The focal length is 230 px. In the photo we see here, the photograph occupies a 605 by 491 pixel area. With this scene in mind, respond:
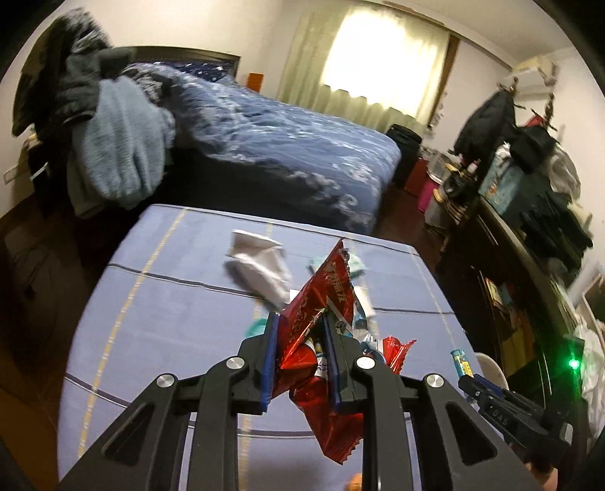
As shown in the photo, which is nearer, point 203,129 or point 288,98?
point 203,129

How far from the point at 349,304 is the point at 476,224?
1.404 metres

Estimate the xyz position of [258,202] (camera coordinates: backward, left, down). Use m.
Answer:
(-0.589, 0.105, -0.149)

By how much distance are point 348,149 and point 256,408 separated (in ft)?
2.572

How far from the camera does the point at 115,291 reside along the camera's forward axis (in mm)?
221

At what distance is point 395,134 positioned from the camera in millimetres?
2246

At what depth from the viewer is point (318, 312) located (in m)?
0.101

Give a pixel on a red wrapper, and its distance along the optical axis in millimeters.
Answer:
(321,298), 103 millimeters

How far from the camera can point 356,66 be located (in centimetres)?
214.7

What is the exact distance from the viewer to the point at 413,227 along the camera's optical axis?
1.889 m

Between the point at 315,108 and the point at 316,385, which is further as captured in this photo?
the point at 315,108

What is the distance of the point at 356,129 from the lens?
1.424 m

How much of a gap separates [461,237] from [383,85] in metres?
2.279

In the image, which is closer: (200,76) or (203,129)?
(203,129)

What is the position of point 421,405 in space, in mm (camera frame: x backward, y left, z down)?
(-58, -41, 48)

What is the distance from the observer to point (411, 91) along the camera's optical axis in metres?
2.061

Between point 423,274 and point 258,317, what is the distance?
1.144 feet

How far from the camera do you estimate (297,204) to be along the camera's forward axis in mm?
554
